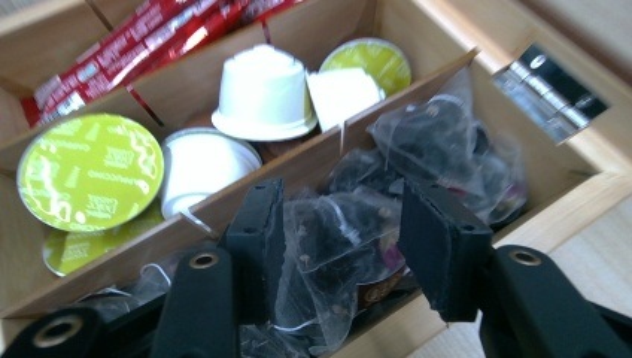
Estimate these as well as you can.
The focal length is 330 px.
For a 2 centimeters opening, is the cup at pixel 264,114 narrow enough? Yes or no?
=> no
